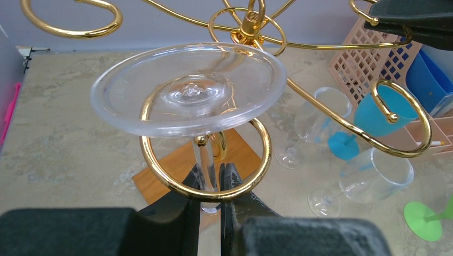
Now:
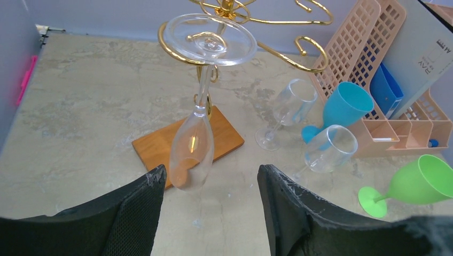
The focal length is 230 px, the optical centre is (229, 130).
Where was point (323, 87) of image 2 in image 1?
[348, 83]
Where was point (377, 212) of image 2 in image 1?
[431, 234]
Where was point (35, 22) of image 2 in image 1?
[16, 44]
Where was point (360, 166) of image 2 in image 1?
hidden
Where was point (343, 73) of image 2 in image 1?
[373, 67]
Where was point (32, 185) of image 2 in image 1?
hidden
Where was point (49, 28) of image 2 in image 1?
[32, 49]
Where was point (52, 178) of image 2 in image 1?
hidden
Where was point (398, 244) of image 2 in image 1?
on the gripper
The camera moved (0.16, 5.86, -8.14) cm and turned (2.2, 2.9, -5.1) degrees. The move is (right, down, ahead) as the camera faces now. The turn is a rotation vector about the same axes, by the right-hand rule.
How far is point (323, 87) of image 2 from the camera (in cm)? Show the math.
In image 1: (348, 83)
Lens distortion: small
Without the rotation = (348, 83) rotated by (-2.2, -2.9, 5.1) degrees = (336, 103)
Shift in y = 103 - 87 = 16 px
Pixels from centre = 103 - 130 = -27 px
Depth = (focal length * move down - pixels from centre * move ahead) / shift = (230 * 5.86 - (-27) * (-8.14)) / 16 = (1347.8 - 219.78) / 16 = 1128.02 / 16 = 70.5 cm
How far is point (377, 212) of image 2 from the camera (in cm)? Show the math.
In image 1: (431, 234)
Lens distortion: small
Without the rotation = (431, 234) rotated by (-2.2, -2.9, 5.1) degrees = (405, 257)
Shift in y = 257 - 212 = 45 px
Pixels from centre = 257 - 130 = 127 px
Depth = (focal length * move down - pixels from centre * move ahead) / shift = (230 * 5.86 - 127 * (-8.14)) / 45 = (1347.8 - (-1033.78)) / 45 = 2381.58 / 45 = 52.9 cm
